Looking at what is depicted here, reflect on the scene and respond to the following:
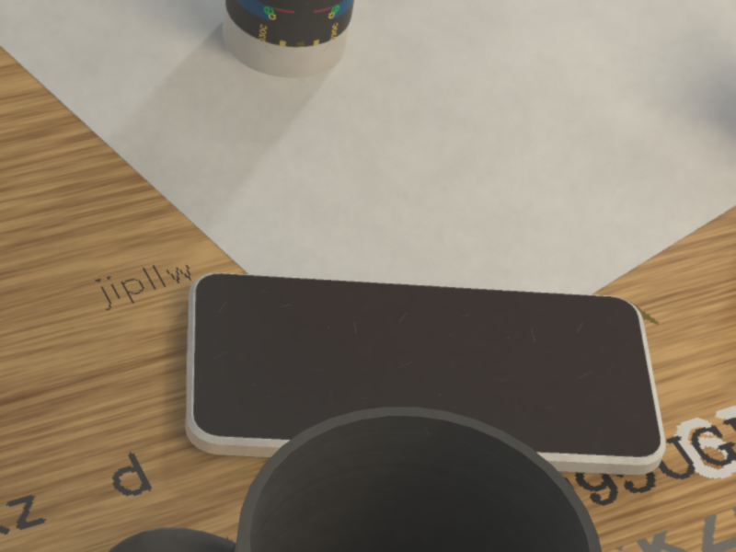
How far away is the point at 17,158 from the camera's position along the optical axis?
0.739m

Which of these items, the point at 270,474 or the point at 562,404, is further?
the point at 562,404

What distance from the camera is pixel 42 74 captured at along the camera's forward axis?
77.2cm

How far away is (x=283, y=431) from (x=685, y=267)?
17.3 cm

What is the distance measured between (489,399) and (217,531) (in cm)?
10.1

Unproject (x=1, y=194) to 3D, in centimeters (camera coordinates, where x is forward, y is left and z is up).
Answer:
(72.6, 12.7, 2.8)

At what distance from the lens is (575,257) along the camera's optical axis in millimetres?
741

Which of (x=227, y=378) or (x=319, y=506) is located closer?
(x=319, y=506)

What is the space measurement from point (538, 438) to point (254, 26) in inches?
8.00

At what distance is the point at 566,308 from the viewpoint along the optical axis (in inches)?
28.01

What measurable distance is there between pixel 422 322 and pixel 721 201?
0.461ft

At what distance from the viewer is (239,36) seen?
784 millimetres

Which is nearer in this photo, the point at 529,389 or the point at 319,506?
the point at 319,506

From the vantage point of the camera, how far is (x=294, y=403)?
0.666 m

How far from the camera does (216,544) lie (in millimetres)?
513

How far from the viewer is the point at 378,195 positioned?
0.750m

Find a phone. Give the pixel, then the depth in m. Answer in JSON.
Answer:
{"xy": [424, 357], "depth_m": 0.687}

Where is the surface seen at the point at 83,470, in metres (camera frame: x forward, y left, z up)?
(0.647, 0.088, -0.060)
